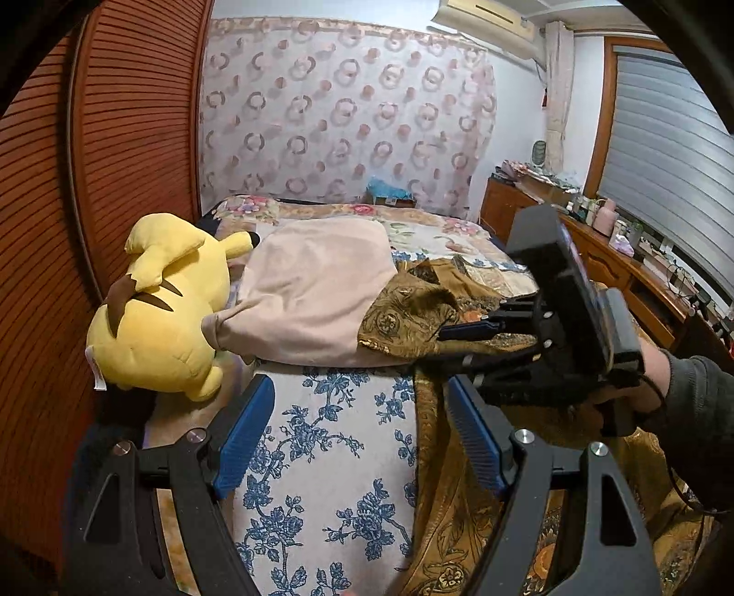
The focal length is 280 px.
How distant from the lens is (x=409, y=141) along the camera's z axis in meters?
1.789

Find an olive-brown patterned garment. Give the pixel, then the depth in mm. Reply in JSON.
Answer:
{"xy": [408, 321], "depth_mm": 244}

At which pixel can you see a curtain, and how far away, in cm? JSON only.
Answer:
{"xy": [344, 114], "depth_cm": 162.3}

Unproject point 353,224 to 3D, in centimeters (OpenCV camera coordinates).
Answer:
(-0.8, -11.3, 36.7)

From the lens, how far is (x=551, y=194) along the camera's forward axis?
142.0cm

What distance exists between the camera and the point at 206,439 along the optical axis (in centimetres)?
6.9

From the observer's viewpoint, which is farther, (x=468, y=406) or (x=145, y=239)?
(x=145, y=239)

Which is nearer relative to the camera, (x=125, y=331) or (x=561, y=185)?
(x=125, y=331)

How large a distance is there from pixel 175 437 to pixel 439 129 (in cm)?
225.1

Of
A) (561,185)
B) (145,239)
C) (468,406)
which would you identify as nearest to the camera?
(468,406)

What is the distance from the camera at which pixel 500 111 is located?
165.4 cm

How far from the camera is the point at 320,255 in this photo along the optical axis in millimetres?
311

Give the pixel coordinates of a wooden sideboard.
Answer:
(619, 266)

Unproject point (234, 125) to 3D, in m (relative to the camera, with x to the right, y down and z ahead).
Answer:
(-0.875, -1.285, 1.537)

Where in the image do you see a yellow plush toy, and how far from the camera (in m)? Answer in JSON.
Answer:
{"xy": [160, 312], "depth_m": 0.350}

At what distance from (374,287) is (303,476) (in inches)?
7.30

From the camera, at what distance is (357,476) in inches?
6.35

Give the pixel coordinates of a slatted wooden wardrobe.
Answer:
(114, 137)

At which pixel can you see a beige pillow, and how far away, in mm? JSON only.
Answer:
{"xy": [311, 289], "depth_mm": 270}

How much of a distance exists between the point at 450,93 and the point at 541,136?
0.935m

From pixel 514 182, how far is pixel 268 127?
1.823 metres

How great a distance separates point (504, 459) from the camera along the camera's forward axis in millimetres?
64

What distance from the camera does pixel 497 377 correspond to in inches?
7.10
